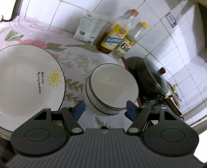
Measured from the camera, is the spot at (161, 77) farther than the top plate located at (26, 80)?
yes

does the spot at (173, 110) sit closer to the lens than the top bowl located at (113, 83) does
no

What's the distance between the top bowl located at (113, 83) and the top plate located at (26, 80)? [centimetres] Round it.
21

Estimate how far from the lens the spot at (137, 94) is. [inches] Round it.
9

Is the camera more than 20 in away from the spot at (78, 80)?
no

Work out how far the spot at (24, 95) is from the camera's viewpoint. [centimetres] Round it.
14

